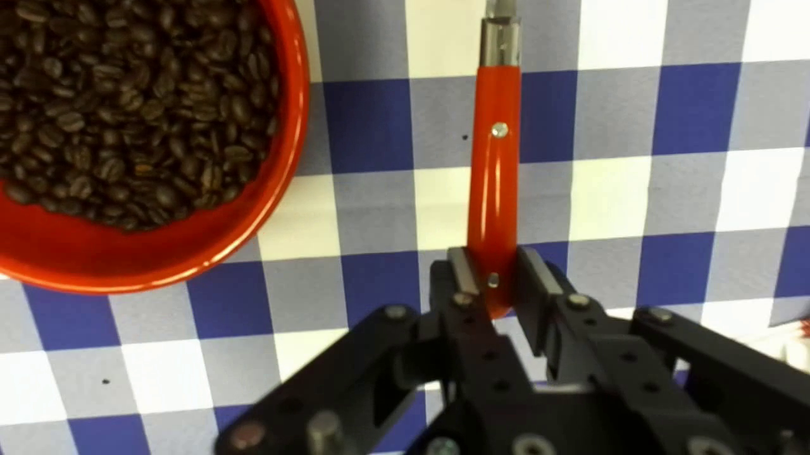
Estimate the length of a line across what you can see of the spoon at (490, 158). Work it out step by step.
Real span ≈ 1.6 cm
Opposite edges: (471, 158), (519, 159)
Apparent span = sqrt((519 - 471)^2 + (159 - 158)^2) = 48 px
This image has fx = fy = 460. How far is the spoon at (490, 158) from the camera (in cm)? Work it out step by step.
Distance = focal length * real span / apparent span = 460 * 1.6 / 48 = 15.3 cm
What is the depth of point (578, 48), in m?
0.218
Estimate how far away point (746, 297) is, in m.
0.265
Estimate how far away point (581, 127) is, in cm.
23.0
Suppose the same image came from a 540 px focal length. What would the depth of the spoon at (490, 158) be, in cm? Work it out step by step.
Distance = focal length * real span / apparent span = 540 * 1.6 / 48 = 18.0 cm
